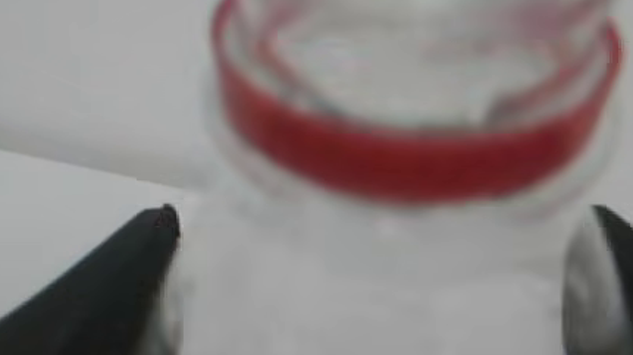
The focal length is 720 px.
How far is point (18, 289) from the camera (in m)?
0.309
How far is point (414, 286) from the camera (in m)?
0.313
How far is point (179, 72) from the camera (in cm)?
35.2
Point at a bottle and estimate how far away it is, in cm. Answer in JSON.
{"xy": [416, 40], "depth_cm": 31.4}
